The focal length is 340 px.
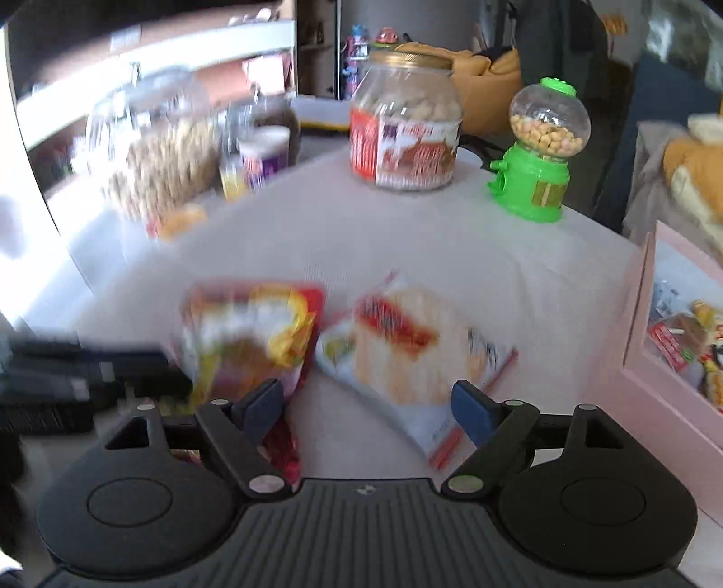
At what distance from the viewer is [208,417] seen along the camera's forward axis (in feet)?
0.254

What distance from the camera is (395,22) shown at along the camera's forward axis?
2460mm

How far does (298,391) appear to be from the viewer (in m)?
0.184

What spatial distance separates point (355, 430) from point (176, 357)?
0.394 ft

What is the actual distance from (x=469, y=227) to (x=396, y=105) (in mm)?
137

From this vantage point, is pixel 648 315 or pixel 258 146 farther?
pixel 258 146

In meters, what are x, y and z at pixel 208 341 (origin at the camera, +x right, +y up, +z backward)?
(-0.095, -0.022, -0.186)

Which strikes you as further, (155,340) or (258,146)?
(258,146)

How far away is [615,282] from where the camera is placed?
10.07 inches

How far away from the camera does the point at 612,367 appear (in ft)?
0.473

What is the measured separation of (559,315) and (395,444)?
16.1cm

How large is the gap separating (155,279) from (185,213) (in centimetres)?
31.9

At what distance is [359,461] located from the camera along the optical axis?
0.158m

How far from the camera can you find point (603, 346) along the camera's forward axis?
203 millimetres

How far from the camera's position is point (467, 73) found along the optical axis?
1.122 meters

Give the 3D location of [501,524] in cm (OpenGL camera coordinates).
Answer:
(2.2, -3.6, -4.4)

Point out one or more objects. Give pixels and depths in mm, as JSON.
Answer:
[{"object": "cracker packet", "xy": [406, 357], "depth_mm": 184}]

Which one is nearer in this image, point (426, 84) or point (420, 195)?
point (426, 84)
